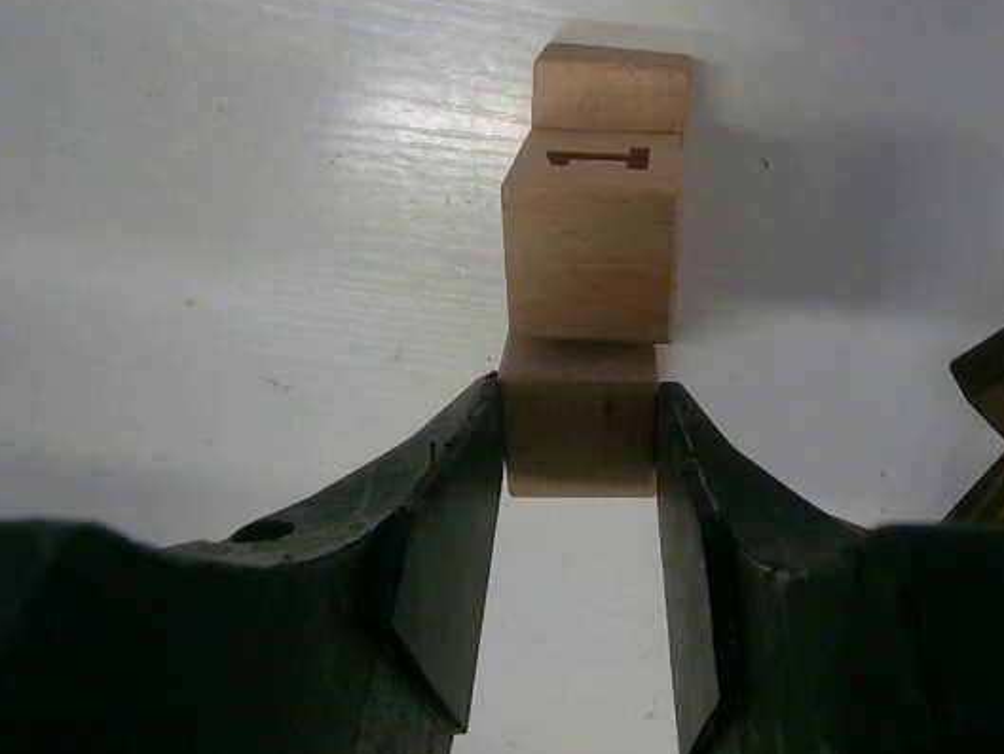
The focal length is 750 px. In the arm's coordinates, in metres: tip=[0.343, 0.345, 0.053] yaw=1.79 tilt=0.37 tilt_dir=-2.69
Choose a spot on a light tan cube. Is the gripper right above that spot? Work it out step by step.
Light tan cube: at (589, 196)
Where the gripper would land: (580, 397)
Gap right in the image ~ 0.003 m
Gap up in the image ~ 0.045 m
Image right, in the arm's axes = (cos(yaw), sin(yaw)) = (cos(1.79), sin(1.79)) = (-0.217, 0.976)
Image up, in the arm's axes = (-sin(yaw), cos(yaw)) = (-0.976, -0.217)
Move = gap right * image right + gap up * image up = 0.003 * (-0.217, 0.976) + 0.045 * (-0.976, -0.217) = (-0.045, -0.007) m
Target = tip + move = (0.343, 0.345) + (-0.045, -0.007) = (0.298, 0.338) m
Length of the move = sqrt((-0.045)**2 + (-0.007)**2) = 0.046 m
Lined up (within 0.02 m)? 0.046 >= 0.02, so no
